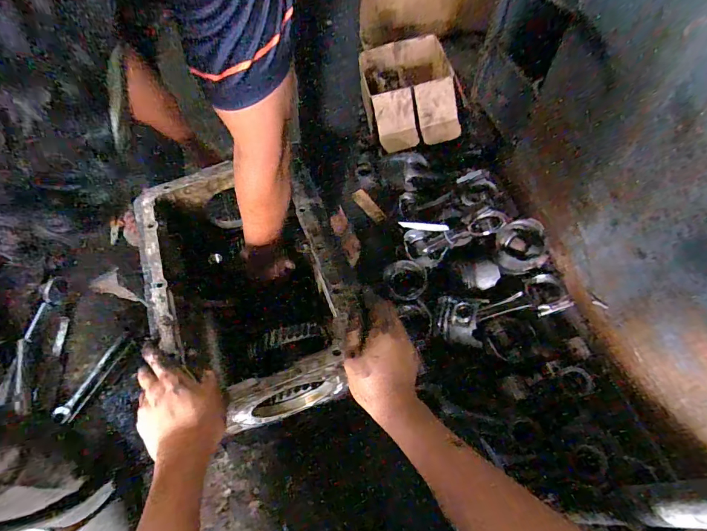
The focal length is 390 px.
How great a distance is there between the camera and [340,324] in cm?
46.8

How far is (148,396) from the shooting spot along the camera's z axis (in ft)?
1.354

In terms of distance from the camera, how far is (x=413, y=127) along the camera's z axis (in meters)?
0.996

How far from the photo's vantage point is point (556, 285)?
0.774m

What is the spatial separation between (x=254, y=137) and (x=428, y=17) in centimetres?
107.2

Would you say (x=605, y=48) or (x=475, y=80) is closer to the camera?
(x=605, y=48)

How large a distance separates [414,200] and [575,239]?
340mm

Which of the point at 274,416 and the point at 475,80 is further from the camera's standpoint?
the point at 475,80

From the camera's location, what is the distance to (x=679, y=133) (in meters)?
0.529

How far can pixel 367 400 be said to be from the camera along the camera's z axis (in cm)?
41.7

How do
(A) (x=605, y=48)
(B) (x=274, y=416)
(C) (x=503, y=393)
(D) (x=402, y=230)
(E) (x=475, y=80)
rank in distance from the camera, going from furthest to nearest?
(E) (x=475, y=80)
(D) (x=402, y=230)
(C) (x=503, y=393)
(A) (x=605, y=48)
(B) (x=274, y=416)

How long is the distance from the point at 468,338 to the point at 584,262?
26.7 cm

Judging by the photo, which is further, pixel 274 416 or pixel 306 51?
pixel 306 51

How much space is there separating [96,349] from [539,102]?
1.046 m

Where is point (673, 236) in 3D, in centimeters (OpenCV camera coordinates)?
(45.1, -4.0, 57.3)

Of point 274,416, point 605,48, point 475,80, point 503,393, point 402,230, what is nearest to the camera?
point 274,416

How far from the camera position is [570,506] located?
2.039 feet

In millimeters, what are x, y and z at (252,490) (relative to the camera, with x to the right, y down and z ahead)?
(-180, 399, 687)

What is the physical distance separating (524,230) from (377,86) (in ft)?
1.891

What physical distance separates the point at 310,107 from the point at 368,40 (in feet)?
1.240

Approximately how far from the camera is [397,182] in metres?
0.954

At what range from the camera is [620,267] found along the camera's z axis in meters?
0.686

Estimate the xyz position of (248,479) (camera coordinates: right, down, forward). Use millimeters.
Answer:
(-189, 383, 694)
